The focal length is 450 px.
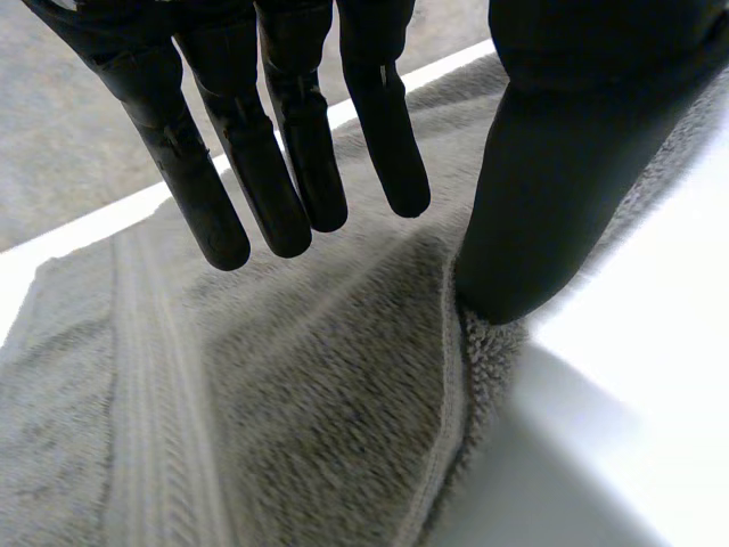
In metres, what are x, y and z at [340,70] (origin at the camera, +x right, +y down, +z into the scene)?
(-0.039, -0.318, 0.682)

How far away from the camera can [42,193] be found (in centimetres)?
60.0

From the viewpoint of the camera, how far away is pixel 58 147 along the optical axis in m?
0.588

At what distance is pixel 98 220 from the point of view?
587 millimetres

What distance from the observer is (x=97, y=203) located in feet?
2.055

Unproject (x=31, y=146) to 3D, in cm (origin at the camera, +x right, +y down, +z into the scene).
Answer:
(-43.6, -17.1, 57.7)

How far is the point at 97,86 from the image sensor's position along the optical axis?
22.85 inches

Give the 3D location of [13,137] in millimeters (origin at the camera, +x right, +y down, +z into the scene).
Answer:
(-451, -179, 567)

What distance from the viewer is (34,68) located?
55.2 cm

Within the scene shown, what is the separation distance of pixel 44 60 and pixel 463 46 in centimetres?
60.4

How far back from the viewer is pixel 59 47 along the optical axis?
0.554m

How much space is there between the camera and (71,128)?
586 millimetres

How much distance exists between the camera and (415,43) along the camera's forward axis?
0.711 metres
